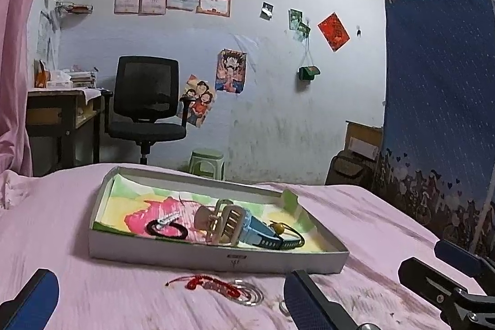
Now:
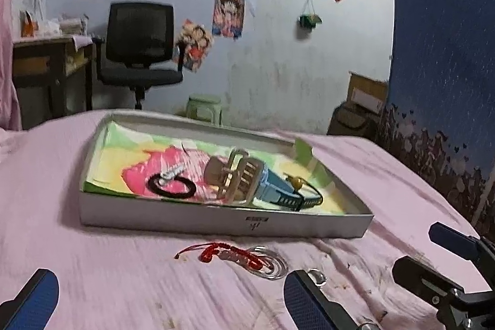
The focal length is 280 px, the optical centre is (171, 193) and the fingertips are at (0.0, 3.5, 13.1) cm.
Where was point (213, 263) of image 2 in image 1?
[197, 290]
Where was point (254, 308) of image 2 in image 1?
[228, 325]
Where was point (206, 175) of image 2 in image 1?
[196, 222]
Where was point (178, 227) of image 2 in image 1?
[170, 263]
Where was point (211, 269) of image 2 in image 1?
[195, 295]
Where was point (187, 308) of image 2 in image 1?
[172, 322]
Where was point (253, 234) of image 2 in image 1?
[234, 270]
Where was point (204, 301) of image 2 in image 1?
[187, 318]
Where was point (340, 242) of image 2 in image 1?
[315, 277]
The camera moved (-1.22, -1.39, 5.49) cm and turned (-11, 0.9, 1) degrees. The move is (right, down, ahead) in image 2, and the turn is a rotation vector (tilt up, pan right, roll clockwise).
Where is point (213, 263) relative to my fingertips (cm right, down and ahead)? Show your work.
In image 1: (197, 290)
Lens distortion: too large to triangulate
Depth ≈ 22.7 cm
Right of the camera ≈ 3.5 cm
Down from the camera ≈ 5.8 cm
Offset = (right, down, depth) − fingertips = (3.5, 5.8, 22.7) − (0.0, 3.5, 13.1) = (3.5, 2.3, 9.6) cm
Between the fingers? no
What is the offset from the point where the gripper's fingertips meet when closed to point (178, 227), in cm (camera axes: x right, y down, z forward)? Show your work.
In image 1: (170, 263)
Lens distortion: too large to triangulate
Depth ≈ 25.4 cm
Right of the camera = (x − centre x) × depth ÷ focal length = (178 − 171) × 25.4 ÷ 280 = 0.6 cm
Down from the camera = (y − centre y) × depth ÷ focal length = (227 − 193) × 25.4 ÷ 280 = 3.1 cm
Offset = (right, down, depth) − fingertips = (0.6, 3.1, 25.4) − (0.0, 3.5, 13.1) = (0.6, -0.4, 12.3) cm
Between the fingers? no
